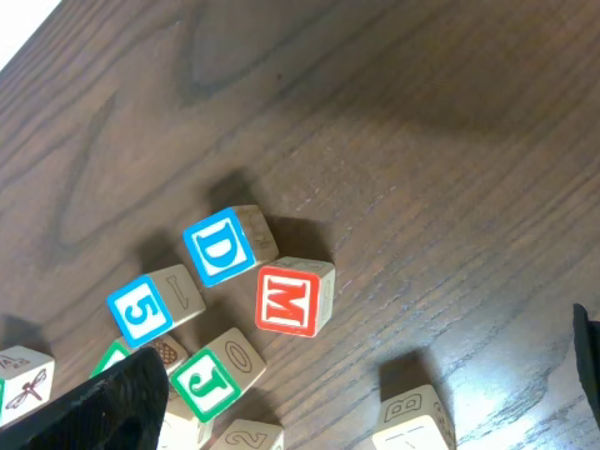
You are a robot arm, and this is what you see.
Q: Which way would a fan aimed from the wooden cube at (x=8, y=376) at the blue-faced cube at (x=230, y=243) push the air, right or left as seen by the camera?
A: Right
Q: Which sideways nudge to the wooden cube at (x=8, y=376) is the risky one with the blue-faced cube at (x=230, y=243) nearby, right or left from the camera's view?
A: Right
Q: With y growing downward, would a filter keeping objects whose y is greater than the y of the blue-faced cube at (x=230, y=243) keep the wooden cube at (x=8, y=376)?
A: Yes
